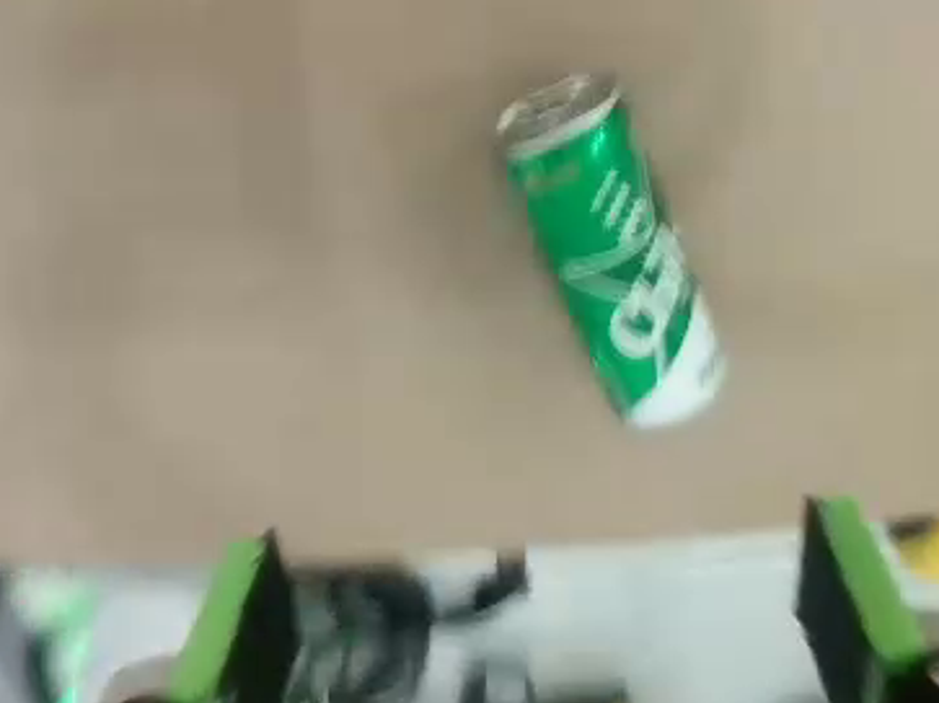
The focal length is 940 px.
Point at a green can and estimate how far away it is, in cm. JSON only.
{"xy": [580, 171], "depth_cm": 31.5}
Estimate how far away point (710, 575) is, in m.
0.67
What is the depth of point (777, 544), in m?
0.66
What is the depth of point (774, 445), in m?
0.44
